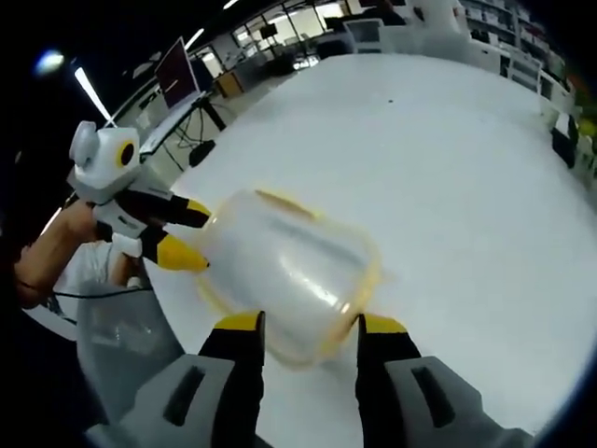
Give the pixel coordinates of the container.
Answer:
(285, 266)

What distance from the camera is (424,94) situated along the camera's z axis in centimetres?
31.4

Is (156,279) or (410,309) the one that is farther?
(156,279)

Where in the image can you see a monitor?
(174, 62)

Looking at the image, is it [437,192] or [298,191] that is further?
[298,191]

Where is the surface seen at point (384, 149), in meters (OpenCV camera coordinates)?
(0.116, -0.115, 0.262)

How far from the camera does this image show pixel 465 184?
0.188 meters

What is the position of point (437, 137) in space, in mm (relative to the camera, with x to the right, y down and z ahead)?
(210, -142, 240)

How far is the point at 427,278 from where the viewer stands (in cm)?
16.0

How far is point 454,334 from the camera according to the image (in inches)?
4.79

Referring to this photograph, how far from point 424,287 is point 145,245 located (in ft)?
0.838

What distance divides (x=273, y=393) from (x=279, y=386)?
11mm

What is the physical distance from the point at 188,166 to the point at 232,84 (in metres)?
4.569

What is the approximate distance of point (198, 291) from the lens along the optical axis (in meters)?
0.250

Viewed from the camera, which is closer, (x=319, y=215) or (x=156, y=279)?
(x=319, y=215)

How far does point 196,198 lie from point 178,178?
0.685 feet

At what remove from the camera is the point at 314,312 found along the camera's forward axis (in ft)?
0.589

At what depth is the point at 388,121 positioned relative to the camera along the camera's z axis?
29.5 centimetres

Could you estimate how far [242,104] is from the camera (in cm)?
307.7
